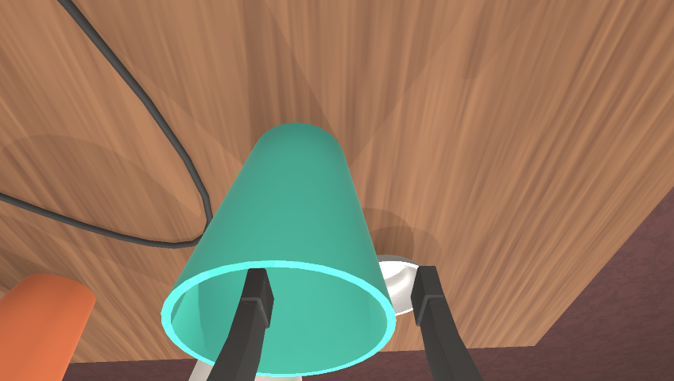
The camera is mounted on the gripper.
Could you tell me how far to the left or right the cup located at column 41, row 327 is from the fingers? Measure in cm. The lateral move that lines the hand up with the cup located at column 41, row 327 is 21.4 centimetres to the left.
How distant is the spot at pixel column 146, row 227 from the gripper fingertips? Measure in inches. Measured at the fingertips, my distance to the spot at pixel column 146, row 227 is 6.5 inches.
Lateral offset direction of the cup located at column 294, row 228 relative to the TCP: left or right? Relative to the gripper, the cup located at column 294, row 228 is on the left.
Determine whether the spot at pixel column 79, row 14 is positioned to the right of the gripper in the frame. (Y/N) N.
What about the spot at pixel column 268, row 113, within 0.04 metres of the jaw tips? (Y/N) N.
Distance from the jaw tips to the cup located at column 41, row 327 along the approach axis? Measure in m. The gripper's remaining advance to be level with the cup located at column 41, row 327 is 0.031 metres.
